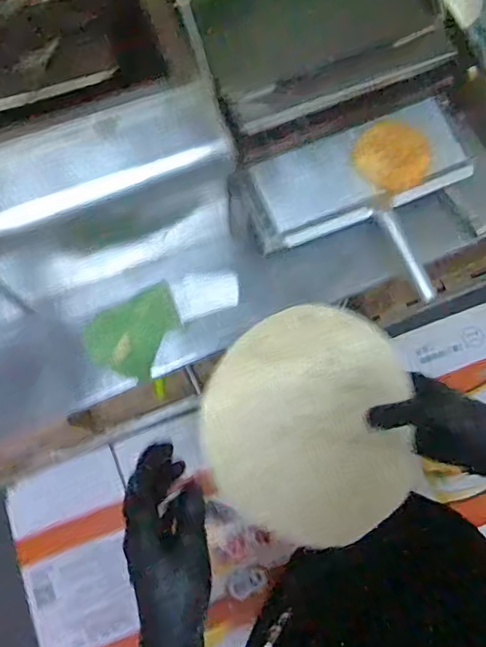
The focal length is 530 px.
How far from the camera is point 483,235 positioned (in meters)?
0.807

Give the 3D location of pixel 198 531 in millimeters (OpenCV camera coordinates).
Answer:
(-36, 167, 422)

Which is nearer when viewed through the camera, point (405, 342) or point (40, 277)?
point (40, 277)

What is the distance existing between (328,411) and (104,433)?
1.036 m

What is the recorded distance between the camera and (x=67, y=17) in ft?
1.959

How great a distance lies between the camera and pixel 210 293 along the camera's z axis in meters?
0.790

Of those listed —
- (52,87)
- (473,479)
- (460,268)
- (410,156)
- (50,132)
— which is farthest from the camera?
(460,268)

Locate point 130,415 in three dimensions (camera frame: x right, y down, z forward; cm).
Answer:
(-30.0, 24.6, 140.0)

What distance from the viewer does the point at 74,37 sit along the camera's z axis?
24.05 inches

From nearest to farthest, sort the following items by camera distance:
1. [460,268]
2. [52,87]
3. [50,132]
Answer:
[50,132] → [52,87] → [460,268]

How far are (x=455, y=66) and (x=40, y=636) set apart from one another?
5.279ft

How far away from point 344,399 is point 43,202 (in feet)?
1.311

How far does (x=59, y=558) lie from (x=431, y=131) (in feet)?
4.643

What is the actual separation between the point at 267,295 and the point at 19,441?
87.0 cm

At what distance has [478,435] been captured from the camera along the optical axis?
48.4cm

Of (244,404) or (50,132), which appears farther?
(50,132)

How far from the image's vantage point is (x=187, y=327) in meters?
0.792

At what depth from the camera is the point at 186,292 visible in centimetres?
78.2

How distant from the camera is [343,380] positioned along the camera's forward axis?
504 millimetres

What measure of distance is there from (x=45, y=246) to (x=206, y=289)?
0.248 metres

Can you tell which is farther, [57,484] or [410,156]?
[57,484]

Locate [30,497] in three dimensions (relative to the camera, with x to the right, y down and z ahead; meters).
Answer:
(-0.598, 0.491, 1.481)

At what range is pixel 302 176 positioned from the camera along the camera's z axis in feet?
2.512
